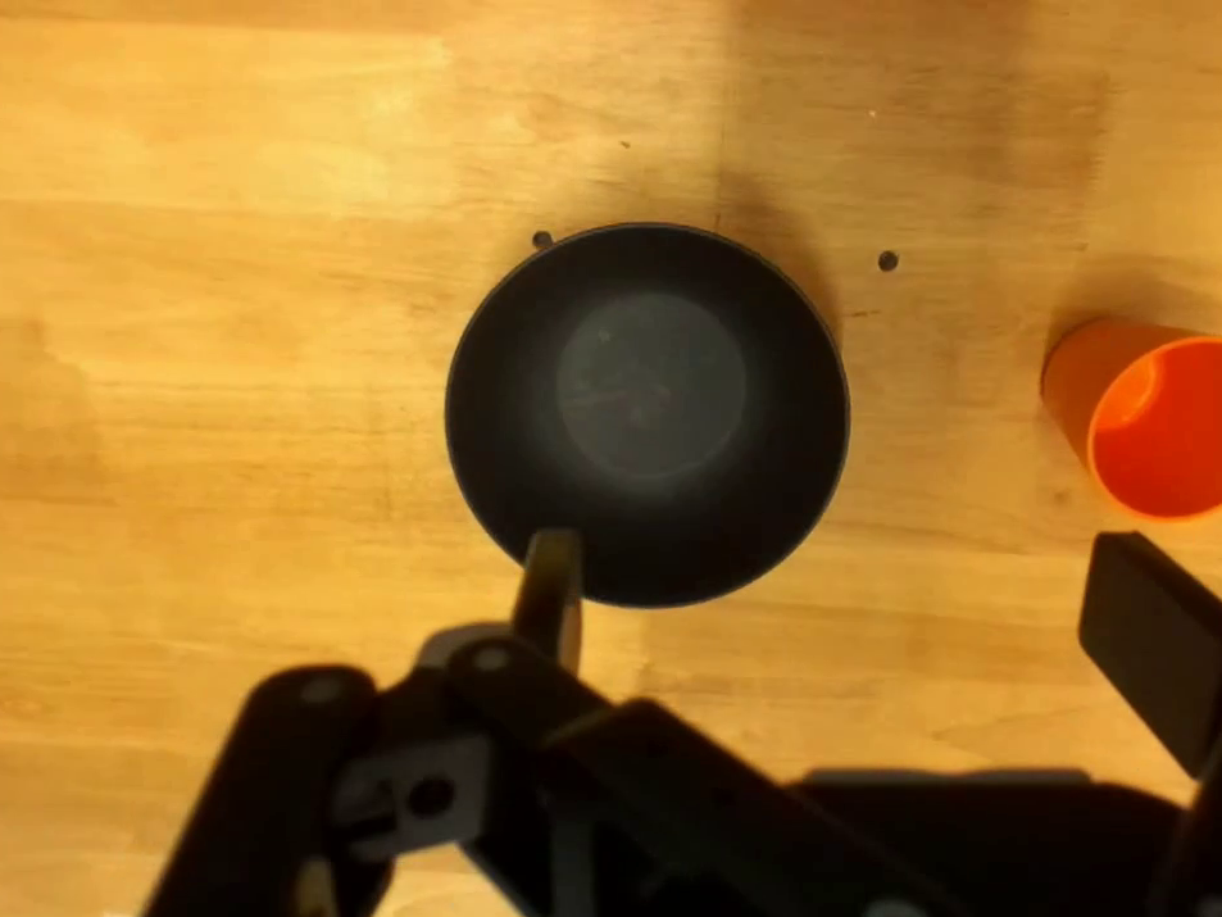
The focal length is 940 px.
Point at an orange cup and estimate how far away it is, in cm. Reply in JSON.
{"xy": [1163, 399], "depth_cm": 44.8}
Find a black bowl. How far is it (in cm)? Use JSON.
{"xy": [644, 412], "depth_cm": 46.5}
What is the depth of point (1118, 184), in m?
0.42
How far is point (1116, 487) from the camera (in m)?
0.41
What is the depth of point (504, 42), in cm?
41.4
